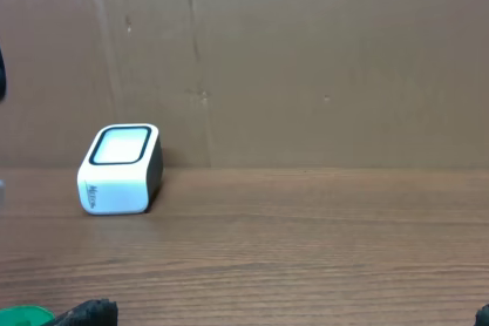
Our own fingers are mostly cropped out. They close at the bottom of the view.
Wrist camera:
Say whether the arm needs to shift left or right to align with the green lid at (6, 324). left
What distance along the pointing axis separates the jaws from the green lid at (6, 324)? 9.8 cm
